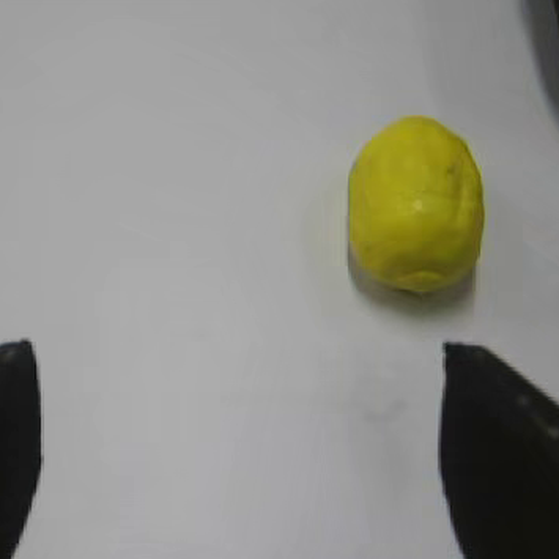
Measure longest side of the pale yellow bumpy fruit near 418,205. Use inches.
close to 3.0 inches
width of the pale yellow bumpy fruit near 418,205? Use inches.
I'd put it at 2.1 inches.
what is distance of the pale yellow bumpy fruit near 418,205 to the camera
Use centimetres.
It's about 30.6 centimetres away.
